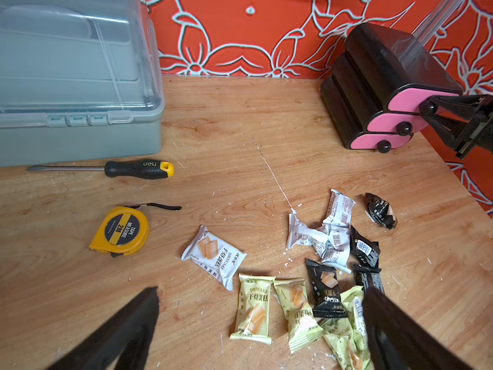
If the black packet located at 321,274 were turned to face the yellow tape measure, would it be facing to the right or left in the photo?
left
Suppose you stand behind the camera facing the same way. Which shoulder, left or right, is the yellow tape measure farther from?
right
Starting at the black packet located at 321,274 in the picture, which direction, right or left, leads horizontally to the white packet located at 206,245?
left
